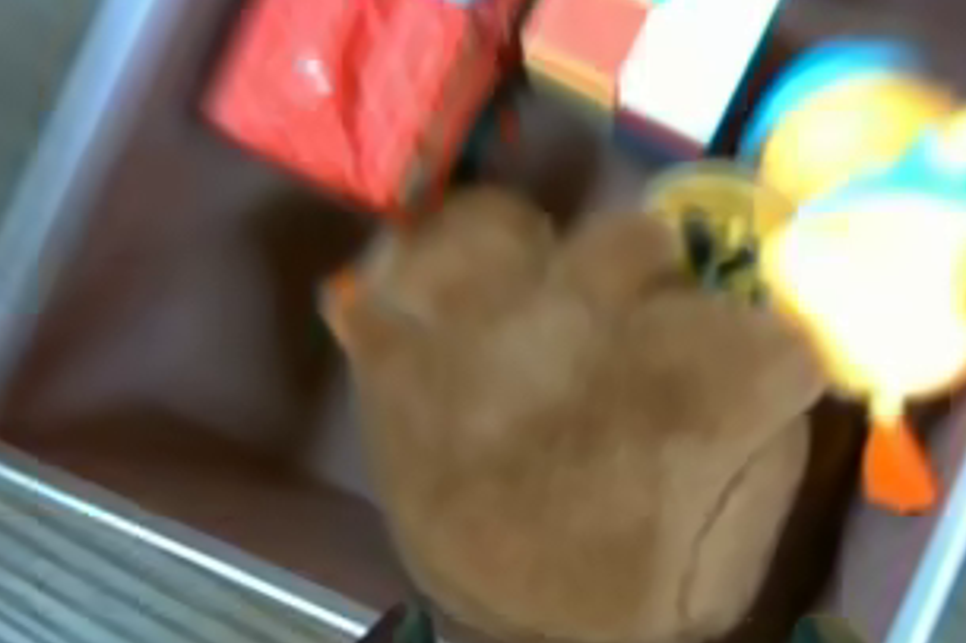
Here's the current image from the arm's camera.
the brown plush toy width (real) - 9.8 cm
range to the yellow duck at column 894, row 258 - 21.1 cm
